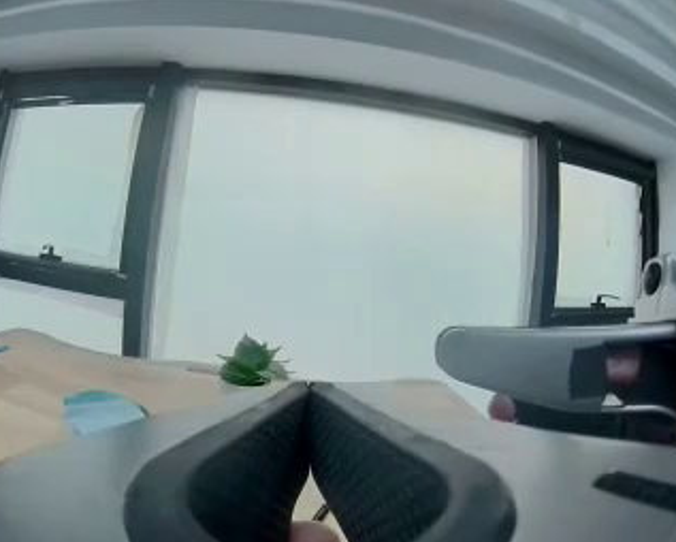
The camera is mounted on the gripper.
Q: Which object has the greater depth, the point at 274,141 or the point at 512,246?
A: The point at 512,246, I'd say.
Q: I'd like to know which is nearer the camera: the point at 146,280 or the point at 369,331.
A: The point at 146,280.
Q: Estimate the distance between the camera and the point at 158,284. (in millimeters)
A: I'd say 1134 millimeters.
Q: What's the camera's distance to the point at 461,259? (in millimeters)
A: I'd say 1309 millimeters.
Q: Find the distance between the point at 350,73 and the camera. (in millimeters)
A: About 1074 millimeters from the camera.
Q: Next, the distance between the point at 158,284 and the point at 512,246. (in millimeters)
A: It's about 1486 millimeters.
